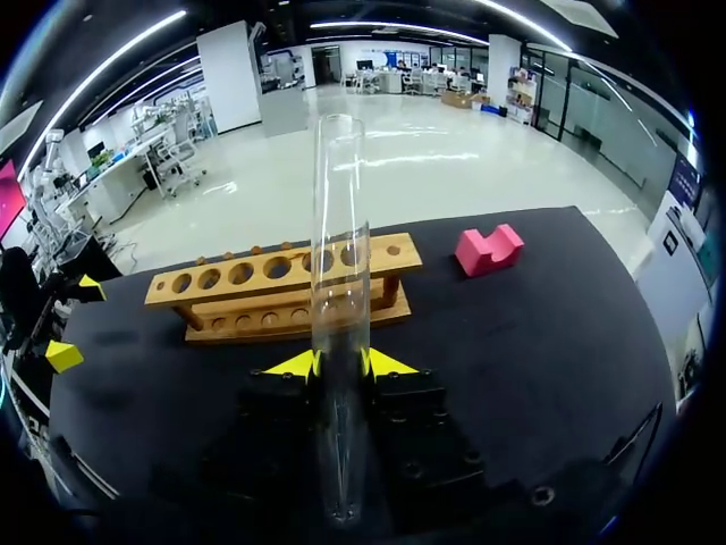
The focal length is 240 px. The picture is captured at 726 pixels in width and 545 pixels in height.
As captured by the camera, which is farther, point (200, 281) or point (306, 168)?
point (306, 168)

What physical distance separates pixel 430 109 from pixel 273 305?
17.149 ft

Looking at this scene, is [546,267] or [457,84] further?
[457,84]

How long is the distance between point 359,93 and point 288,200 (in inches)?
192.94

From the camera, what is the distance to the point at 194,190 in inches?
89.65

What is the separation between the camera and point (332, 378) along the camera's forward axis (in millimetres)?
90

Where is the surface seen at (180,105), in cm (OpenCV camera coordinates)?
(-326.1, -311.0, 301.7)

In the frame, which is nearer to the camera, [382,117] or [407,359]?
[407,359]

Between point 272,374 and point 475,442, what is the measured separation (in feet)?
0.603

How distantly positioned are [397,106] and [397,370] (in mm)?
5231

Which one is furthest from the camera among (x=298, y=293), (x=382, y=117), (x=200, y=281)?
(x=382, y=117)

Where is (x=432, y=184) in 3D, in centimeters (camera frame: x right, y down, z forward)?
(75.5, -71.6, 197.4)

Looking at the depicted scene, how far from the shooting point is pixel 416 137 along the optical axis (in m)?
2.812

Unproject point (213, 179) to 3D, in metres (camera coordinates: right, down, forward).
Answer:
(-1.581, -0.995, 2.380)

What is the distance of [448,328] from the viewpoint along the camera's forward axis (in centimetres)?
21.7

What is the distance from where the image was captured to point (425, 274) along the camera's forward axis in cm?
26.6

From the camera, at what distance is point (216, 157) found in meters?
2.949

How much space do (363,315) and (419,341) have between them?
5.38 inches

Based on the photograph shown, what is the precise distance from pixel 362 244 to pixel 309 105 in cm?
520.6

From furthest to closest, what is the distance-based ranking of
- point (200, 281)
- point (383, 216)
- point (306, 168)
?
point (306, 168), point (383, 216), point (200, 281)

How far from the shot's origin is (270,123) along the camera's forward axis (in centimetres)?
301.7

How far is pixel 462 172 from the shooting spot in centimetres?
214.7

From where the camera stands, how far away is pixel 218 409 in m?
0.169
